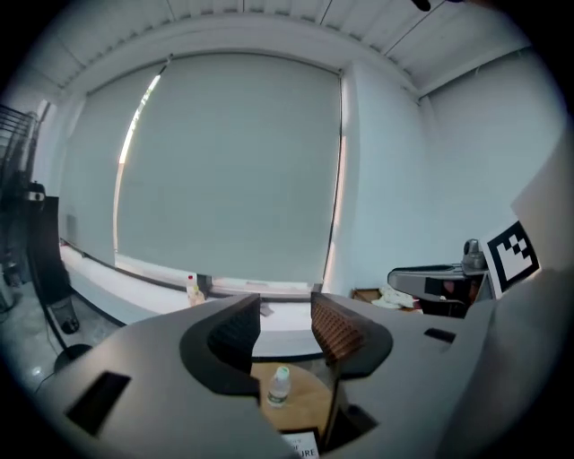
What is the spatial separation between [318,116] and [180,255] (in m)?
1.68

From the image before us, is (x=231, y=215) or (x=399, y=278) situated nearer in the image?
(x=399, y=278)

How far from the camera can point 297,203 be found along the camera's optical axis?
3.424ft

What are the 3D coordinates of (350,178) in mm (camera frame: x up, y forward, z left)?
(382, 968, -480)

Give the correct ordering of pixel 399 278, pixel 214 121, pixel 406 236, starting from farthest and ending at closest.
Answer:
pixel 406 236 > pixel 214 121 > pixel 399 278

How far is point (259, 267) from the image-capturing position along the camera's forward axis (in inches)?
40.90

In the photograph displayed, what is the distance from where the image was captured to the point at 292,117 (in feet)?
3.18

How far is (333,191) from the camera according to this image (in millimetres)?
1085

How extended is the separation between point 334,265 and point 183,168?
1.43 m

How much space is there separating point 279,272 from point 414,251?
1.36 metres

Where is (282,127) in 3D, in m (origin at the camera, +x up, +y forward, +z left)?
(0.823, 0.966, 0.044)

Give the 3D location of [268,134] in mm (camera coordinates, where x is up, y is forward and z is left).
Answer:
(742, 954, 156)

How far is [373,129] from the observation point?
88.6 centimetres

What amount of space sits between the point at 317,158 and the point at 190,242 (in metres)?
1.22

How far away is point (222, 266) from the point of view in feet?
3.24

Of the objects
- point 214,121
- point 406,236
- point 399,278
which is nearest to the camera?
point 399,278

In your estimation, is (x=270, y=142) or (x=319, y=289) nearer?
(x=270, y=142)

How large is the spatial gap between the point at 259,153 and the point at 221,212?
53.9 centimetres

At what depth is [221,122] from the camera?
87.2 cm

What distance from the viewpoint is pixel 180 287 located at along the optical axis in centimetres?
101.2

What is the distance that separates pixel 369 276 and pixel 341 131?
4.265ft

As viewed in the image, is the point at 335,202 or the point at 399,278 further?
the point at 335,202

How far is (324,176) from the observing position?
1.06 meters
